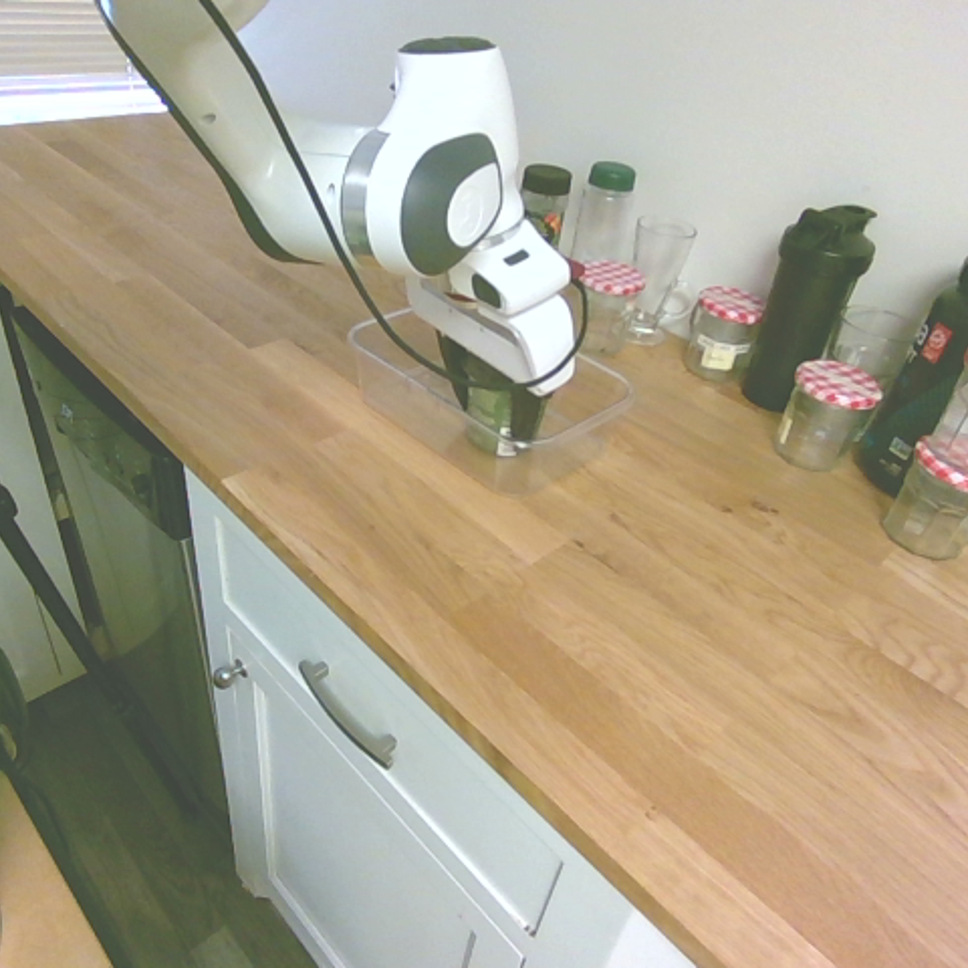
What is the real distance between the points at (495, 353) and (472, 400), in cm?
13.0
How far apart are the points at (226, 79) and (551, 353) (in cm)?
29.5
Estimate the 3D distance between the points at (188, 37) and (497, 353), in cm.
35.5
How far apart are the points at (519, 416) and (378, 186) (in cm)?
27.0
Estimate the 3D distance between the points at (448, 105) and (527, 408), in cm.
27.0
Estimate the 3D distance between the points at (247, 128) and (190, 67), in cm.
7.5
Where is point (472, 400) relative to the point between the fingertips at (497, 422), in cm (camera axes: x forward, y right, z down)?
2.1, -2.3, -2.4
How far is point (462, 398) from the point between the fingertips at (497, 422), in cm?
4.3
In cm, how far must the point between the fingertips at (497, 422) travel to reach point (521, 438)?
5.4
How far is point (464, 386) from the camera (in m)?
0.779
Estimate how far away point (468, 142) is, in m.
0.510
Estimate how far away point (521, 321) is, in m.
0.600
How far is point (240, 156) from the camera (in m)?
0.503
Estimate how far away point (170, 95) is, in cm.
45.3
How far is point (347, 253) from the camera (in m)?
0.532
